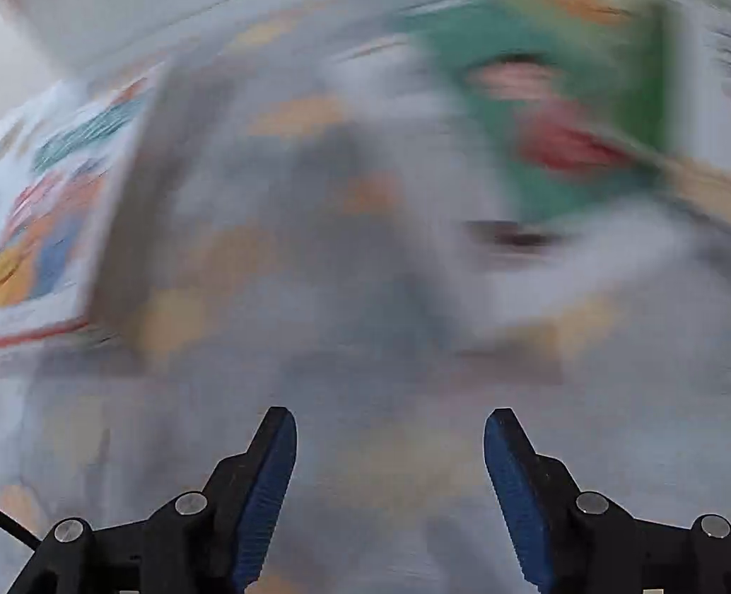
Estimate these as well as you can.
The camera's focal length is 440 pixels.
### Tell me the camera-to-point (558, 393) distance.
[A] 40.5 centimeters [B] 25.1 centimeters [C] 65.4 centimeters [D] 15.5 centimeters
D

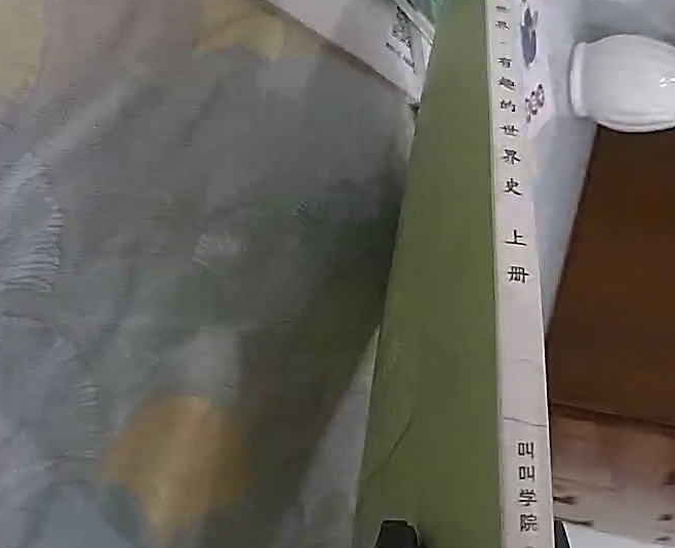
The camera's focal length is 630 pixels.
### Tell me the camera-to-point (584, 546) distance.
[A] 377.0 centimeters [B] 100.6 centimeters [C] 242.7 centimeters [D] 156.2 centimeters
D

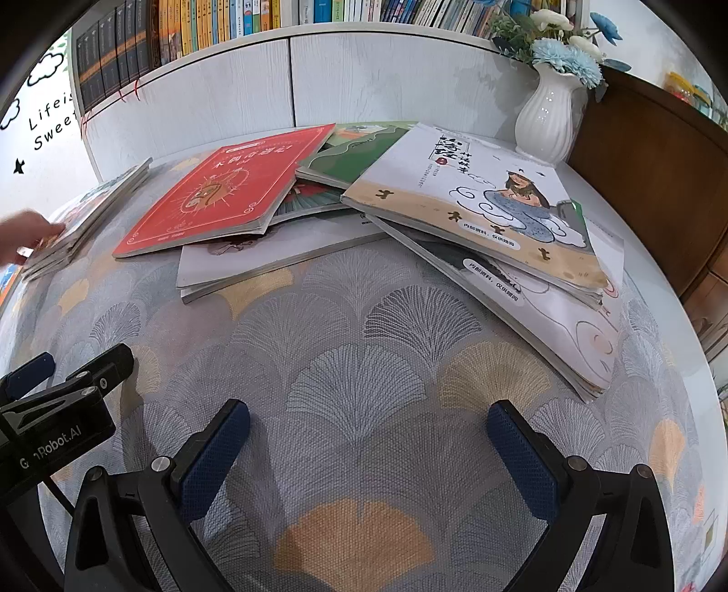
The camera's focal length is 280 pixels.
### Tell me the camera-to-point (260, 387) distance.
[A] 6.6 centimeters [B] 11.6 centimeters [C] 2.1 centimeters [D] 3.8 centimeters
B

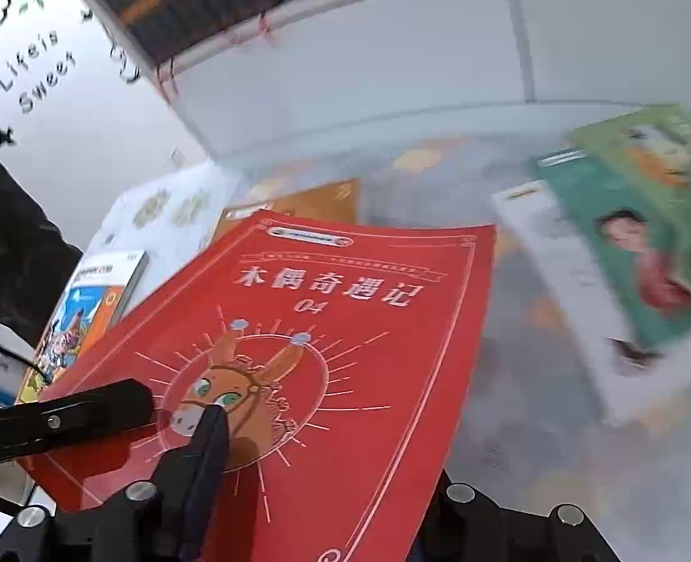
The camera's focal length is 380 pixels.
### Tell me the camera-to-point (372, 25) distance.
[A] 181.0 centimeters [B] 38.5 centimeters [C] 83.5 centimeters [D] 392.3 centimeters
B

